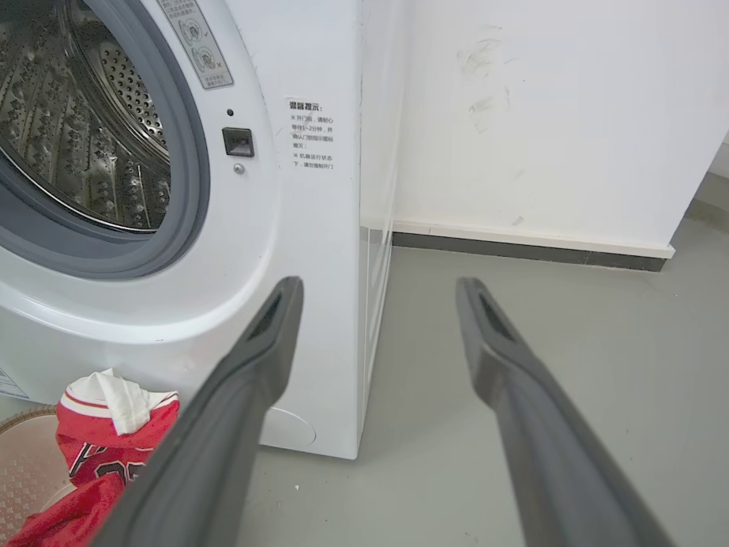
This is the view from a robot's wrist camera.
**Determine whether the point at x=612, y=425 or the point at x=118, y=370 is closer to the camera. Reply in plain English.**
Going with the point at x=118, y=370.

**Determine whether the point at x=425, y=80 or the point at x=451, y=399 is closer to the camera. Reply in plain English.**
Going with the point at x=451, y=399.

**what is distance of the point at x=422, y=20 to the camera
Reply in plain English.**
It's about 73.2 centimetres away.

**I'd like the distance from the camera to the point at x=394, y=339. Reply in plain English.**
It's about 79.7 centimetres away.

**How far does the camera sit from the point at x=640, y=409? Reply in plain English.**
Approximately 66.2 centimetres.

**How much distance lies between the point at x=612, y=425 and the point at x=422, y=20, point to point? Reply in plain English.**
I get 80.4 centimetres.

